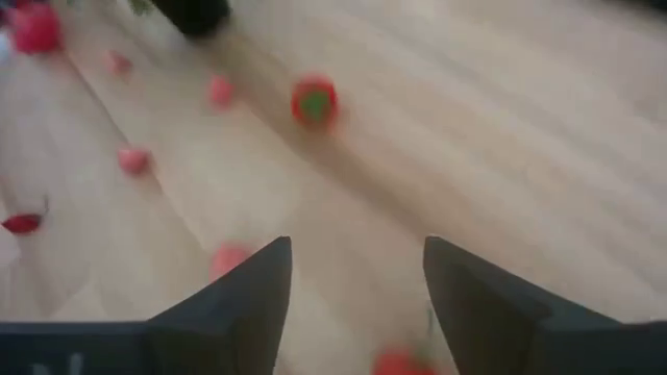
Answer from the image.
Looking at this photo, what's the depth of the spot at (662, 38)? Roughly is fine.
Roughly 0.26 m.
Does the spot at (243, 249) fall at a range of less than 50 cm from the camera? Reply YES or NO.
YES.
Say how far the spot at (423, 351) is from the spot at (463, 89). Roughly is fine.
Roughly 0.20 m.
